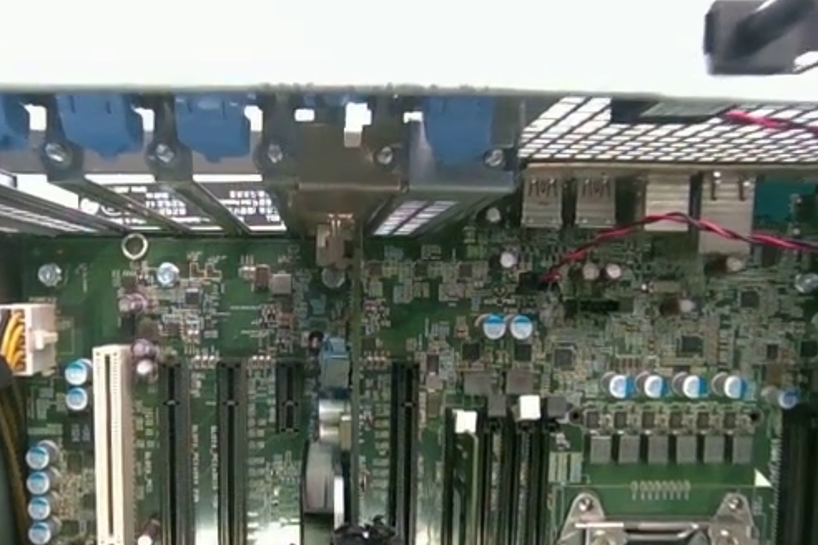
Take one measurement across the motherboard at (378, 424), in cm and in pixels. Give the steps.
Real size ~ 27.3 cm
Opposite edges: (29, 411), (780, 440)
Size in pixels = sqrt((780 - 29)**2 + (440 - 411)**2) = 752 px
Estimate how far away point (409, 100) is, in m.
0.119
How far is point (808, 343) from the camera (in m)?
0.235
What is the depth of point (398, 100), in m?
0.119
